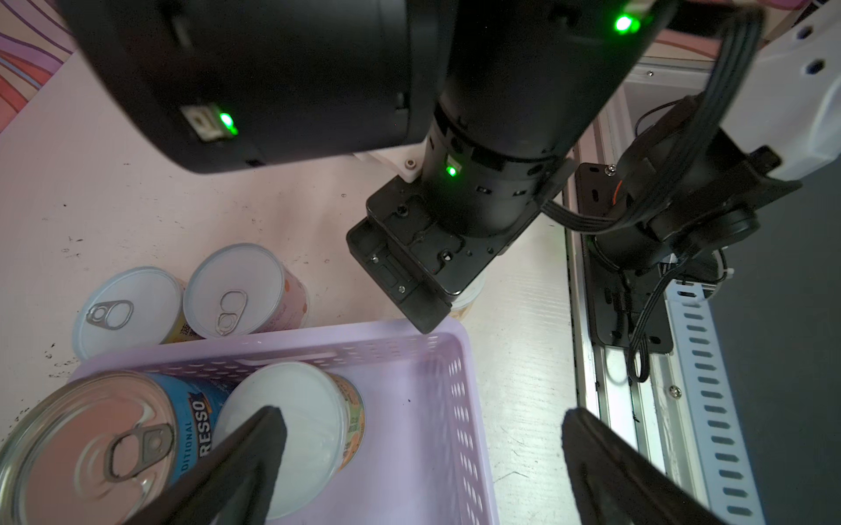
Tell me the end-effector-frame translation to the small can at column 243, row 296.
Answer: 13.7 cm to the left, then 3.9 cm down, then 12.8 cm forward
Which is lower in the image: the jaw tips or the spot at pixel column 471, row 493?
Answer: the spot at pixel column 471, row 493
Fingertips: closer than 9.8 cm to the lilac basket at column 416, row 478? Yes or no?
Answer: no
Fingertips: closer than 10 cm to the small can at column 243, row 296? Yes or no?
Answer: no
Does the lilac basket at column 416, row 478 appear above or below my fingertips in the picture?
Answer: below
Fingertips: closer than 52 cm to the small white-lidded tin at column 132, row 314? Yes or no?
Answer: yes
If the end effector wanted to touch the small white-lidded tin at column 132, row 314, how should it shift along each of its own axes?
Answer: 21.8 cm to the left, then 4.8 cm down, then 11.7 cm forward
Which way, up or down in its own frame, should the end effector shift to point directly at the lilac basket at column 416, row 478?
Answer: down
